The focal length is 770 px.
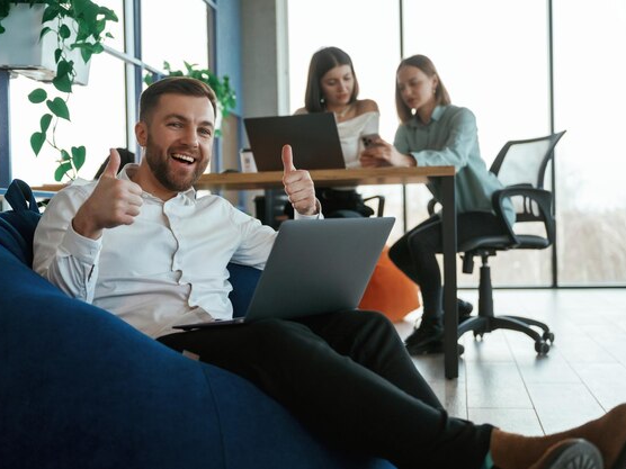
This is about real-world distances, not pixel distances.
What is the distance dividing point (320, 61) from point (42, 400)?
109 inches

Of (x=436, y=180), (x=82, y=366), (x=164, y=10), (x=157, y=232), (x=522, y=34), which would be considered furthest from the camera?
(x=522, y=34)

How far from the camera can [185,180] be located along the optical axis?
1.94 m

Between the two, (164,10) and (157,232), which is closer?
(157,232)

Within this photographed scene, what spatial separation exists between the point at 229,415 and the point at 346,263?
45 cm

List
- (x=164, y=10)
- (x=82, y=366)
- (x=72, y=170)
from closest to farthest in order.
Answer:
1. (x=82, y=366)
2. (x=72, y=170)
3. (x=164, y=10)

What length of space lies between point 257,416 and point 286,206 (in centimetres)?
316

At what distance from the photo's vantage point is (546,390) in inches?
108

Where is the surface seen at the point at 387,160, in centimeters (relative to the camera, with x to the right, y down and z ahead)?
(30, -29, 303)

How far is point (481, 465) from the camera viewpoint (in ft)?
4.15

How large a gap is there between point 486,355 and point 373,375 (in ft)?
7.42

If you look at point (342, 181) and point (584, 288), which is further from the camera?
point (584, 288)

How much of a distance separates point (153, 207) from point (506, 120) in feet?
16.2

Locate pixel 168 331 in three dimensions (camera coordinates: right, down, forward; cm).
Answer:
(-32, 22, 170)

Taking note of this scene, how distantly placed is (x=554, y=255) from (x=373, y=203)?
155 cm

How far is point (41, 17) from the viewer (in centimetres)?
317

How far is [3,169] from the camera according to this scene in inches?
132

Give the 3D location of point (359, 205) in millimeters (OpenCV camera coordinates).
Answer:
(244, -153, 3996)

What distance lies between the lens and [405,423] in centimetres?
126

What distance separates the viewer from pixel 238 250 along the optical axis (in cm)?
209

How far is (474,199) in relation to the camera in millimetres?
3582

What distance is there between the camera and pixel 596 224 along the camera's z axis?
6.27 meters

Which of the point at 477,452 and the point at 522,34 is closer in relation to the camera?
the point at 477,452
